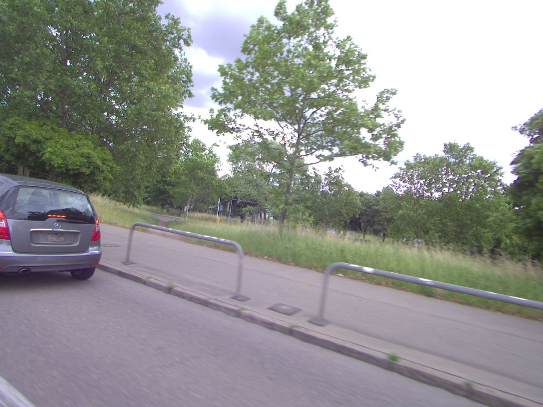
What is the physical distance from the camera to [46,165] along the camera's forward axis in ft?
60.7

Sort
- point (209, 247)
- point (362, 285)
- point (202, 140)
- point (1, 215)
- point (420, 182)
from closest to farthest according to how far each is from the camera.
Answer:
point (1, 215), point (362, 285), point (209, 247), point (420, 182), point (202, 140)

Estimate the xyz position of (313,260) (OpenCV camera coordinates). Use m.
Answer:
(1.16, 1.55, 9.29)

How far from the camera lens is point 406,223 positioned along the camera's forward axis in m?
36.7

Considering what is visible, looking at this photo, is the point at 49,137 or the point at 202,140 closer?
the point at 49,137

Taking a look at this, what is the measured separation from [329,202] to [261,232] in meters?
39.3

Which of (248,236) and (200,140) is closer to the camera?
(248,236)

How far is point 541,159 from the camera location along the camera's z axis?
772cm

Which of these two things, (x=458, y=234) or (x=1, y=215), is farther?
(x=458, y=234)

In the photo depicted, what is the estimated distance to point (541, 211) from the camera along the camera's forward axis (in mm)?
7779

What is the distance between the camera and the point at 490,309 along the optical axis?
685cm

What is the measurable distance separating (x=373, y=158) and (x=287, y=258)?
592 cm

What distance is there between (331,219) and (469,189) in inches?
805

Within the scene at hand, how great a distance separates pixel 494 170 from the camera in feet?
118

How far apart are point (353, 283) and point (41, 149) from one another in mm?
16897

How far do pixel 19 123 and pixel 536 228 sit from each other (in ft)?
70.7

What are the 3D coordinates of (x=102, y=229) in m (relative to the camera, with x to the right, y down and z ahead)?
(-2.57, 0.38, 5.06)

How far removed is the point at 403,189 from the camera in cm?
4083

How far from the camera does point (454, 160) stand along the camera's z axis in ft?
134

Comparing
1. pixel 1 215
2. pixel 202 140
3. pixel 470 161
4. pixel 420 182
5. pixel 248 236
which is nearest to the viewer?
pixel 1 215

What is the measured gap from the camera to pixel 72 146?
693 inches

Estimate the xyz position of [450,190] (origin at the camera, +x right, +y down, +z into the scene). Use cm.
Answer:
(1936, -130, 3637)

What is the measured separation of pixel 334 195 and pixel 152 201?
35.1 metres
